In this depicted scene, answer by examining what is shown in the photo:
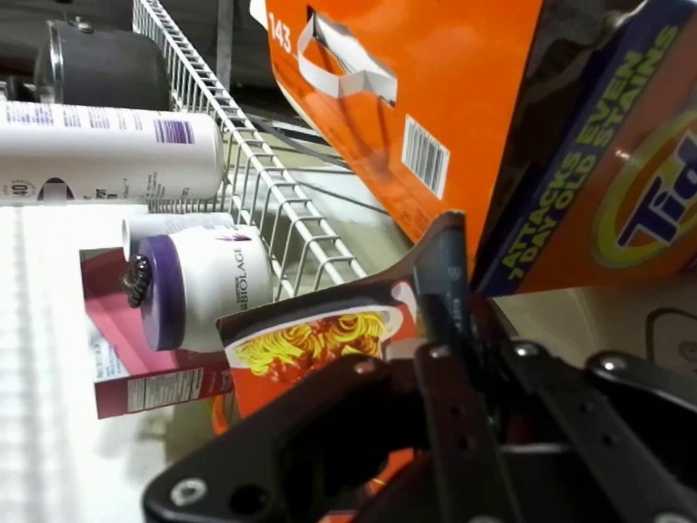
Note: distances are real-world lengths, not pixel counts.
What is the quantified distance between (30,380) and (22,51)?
0.765 meters

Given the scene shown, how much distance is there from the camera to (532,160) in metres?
0.233

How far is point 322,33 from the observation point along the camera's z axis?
345mm

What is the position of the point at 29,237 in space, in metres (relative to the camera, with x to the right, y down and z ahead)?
(-0.477, -0.036, 0.806)

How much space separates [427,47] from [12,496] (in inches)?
21.33

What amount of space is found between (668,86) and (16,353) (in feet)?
2.263

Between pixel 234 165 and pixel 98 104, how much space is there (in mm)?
238

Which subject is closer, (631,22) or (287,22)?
(631,22)

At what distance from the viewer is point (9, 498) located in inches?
19.81

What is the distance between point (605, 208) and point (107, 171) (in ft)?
1.296

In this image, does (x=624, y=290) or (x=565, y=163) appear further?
(x=624, y=290)

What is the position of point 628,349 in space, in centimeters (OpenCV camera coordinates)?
(21.3, 6.7, 40.0)

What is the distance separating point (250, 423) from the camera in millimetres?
102

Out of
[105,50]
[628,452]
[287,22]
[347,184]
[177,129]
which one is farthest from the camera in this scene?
[347,184]

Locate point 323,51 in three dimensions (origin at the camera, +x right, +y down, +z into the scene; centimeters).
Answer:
(-1.6, -13.7, 34.9)

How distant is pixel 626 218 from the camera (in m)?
0.296

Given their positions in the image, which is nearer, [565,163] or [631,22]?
[631,22]

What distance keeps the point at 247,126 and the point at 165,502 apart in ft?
1.534

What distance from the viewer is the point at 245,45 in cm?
127.5

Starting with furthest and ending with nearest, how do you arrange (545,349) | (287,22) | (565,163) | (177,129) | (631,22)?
(177,129) → (287,22) → (565,163) → (631,22) → (545,349)

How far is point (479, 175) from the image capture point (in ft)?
0.761

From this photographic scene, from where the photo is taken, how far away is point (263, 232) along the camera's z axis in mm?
451

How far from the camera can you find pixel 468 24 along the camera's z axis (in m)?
0.210
